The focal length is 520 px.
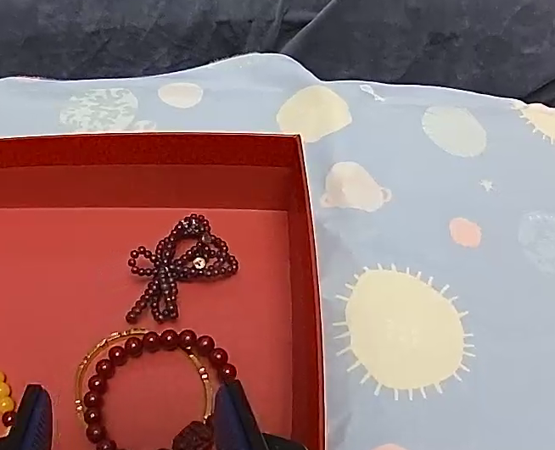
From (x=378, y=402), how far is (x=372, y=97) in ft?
0.681

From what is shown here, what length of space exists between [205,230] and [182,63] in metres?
0.562

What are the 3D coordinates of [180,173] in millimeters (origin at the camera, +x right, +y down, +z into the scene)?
(-46, -25, 251)

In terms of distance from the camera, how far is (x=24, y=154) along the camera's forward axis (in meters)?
0.237

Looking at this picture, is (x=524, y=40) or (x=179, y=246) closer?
(x=179, y=246)

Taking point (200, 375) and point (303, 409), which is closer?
point (303, 409)

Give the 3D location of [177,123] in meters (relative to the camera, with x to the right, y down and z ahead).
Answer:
(-0.060, -0.064, 0.320)

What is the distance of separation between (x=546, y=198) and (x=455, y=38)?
527 millimetres

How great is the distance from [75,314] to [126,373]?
0.130ft

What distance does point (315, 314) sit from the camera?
0.585 ft

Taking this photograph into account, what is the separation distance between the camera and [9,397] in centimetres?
19.1

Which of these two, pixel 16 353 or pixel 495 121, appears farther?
pixel 495 121

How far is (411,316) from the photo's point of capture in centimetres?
23.7

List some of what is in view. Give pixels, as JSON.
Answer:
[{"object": "dark red bead bracelet", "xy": [149, 399]}]

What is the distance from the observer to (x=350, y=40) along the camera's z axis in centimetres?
74.2

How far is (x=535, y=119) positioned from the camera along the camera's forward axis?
35.5cm

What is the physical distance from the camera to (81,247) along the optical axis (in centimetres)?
24.8

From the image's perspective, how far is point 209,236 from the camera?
24.7cm
